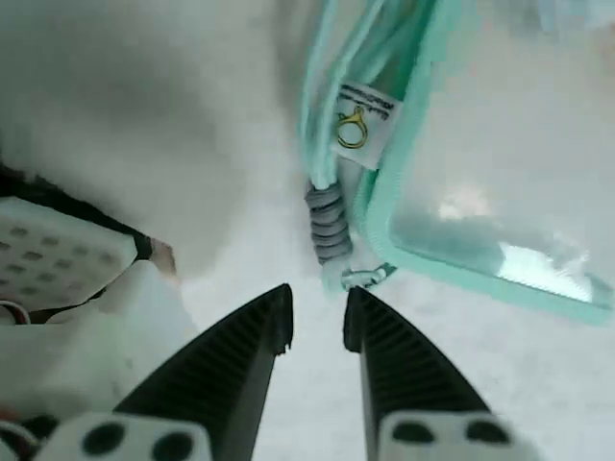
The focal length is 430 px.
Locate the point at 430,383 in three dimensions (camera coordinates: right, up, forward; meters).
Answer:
(0.024, -0.032, 0.092)

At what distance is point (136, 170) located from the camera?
17.5 cm

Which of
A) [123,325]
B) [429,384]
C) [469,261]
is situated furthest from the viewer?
[469,261]

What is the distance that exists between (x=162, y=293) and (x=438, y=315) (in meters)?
0.135

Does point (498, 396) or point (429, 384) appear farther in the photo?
point (498, 396)

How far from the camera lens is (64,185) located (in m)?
0.173

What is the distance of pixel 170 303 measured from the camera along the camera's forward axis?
18.5 cm

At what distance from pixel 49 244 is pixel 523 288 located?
0.212 meters

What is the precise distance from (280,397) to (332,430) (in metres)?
0.039

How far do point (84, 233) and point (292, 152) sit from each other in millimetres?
87

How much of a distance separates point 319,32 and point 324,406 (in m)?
0.183

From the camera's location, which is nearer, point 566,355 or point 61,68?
point 61,68

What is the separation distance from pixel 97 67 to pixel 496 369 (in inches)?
9.53

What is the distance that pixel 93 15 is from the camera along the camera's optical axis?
0.155 meters

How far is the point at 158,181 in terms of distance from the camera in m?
0.178

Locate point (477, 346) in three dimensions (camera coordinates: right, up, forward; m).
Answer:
(0.087, -0.063, 0.235)

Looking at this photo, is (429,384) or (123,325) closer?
(429,384)

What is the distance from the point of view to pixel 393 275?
0.212m

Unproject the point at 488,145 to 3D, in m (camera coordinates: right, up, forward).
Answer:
(0.077, 0.038, 0.195)

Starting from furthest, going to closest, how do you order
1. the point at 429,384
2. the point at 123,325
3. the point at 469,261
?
the point at 469,261 → the point at 123,325 → the point at 429,384

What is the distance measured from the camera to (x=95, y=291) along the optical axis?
6.74 inches

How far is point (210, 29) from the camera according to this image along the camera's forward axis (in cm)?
16.2

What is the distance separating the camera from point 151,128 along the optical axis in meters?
0.171
